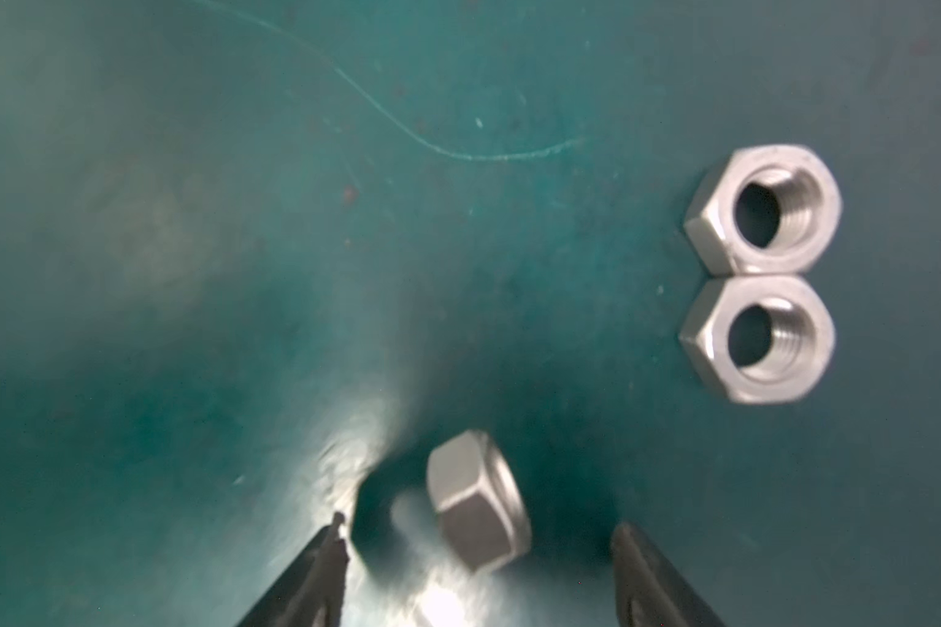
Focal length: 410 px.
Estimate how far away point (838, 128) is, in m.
0.092
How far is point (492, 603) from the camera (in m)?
0.102
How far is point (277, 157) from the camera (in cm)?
10.2
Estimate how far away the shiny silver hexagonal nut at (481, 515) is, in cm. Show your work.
Actual size ~ 2.7 cm
Edges: (450, 440), (502, 565)
Size in the image = sqrt((502 - 450)**2 + (565 - 440)**2) = 135 px
Distance = focal length * actual size / size in the image = 410 * 2.7 / 135 = 8.2 cm
